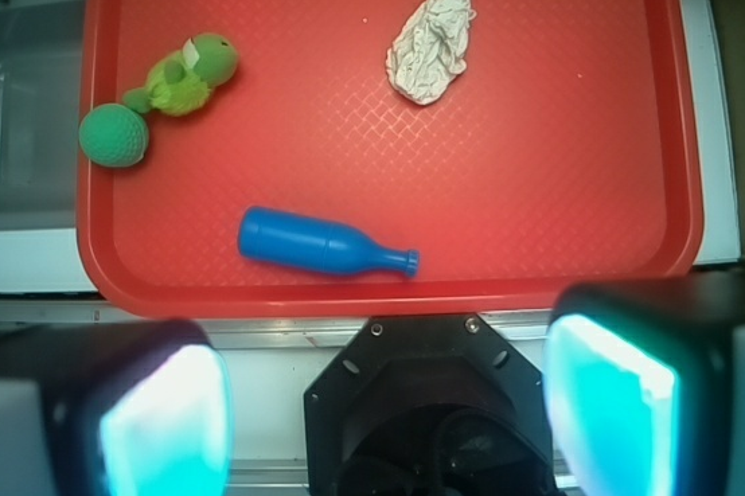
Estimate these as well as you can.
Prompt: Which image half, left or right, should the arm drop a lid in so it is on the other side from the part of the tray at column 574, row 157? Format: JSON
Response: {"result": "left"}

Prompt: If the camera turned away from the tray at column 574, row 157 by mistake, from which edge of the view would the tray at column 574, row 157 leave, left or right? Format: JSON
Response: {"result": "right"}

